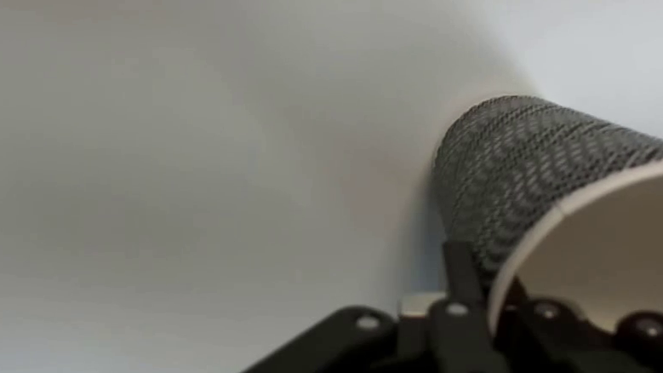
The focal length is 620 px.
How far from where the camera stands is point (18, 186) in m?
0.277

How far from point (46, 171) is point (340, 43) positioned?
0.138 meters

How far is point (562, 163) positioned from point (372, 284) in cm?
15.2

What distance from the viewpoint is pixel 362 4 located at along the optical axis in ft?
0.814

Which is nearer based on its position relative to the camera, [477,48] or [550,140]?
[550,140]

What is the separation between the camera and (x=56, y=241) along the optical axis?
0.286 m

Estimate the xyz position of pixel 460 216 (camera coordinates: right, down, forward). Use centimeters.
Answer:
(3.9, 0.9, 18.9)

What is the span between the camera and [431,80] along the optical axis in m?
0.257

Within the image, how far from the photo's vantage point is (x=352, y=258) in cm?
28.6

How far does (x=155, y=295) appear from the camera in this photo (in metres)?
0.294

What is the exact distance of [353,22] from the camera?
250 mm

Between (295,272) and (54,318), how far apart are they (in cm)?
11.7

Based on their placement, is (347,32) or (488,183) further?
(347,32)

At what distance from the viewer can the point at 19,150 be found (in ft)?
0.890

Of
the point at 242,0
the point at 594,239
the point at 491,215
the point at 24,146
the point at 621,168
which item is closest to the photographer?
the point at 621,168

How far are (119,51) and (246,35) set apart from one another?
51mm

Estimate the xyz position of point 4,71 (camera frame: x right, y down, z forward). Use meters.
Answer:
(-0.131, -0.046, 0.260)

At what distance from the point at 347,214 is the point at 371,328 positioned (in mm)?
160

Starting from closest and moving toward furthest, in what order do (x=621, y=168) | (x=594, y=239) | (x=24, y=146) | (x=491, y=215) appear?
(x=621, y=168) < (x=491, y=215) < (x=594, y=239) < (x=24, y=146)

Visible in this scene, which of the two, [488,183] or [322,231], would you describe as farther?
[322,231]

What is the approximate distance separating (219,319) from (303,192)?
77 mm

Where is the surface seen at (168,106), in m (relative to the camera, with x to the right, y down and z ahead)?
(-0.067, -0.033, 0.264)

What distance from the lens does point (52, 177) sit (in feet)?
0.903
